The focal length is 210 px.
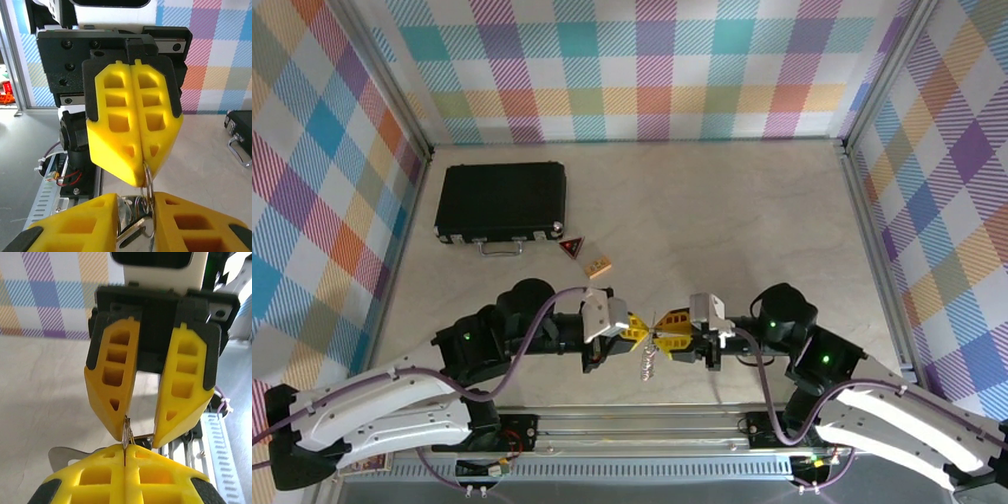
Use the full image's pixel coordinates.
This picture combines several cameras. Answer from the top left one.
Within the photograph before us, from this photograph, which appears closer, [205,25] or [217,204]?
[217,204]

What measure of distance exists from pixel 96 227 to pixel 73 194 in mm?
388

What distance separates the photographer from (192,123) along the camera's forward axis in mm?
693

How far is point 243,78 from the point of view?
74.3 centimetres

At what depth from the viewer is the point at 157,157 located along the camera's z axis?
9.7 cm

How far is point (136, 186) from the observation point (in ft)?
0.32

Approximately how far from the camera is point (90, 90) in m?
0.10

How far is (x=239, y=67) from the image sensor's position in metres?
0.72

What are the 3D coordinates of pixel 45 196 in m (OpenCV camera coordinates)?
(-0.165, 0.147, 0.427)

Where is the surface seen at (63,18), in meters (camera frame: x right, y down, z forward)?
(-0.067, -0.115, 0.222)

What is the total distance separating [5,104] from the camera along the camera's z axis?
2.541 feet

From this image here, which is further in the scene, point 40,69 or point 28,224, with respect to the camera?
point 40,69

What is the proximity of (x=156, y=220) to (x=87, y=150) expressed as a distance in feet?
1.25

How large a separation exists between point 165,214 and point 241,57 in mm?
788

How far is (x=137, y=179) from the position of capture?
95 mm

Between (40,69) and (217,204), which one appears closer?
(217,204)

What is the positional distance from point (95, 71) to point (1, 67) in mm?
1159

